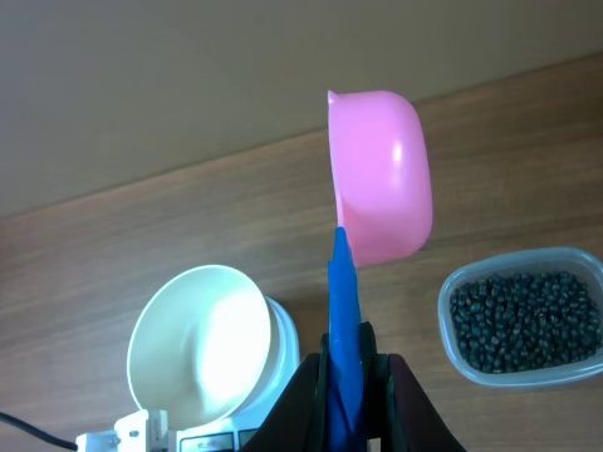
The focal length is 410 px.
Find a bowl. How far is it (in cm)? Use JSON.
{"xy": [545, 259], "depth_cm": 39.5}
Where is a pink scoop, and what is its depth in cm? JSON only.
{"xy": [378, 155], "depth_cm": 13.7}
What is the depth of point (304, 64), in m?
0.528
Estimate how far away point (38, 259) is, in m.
0.684
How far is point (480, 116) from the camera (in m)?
0.569
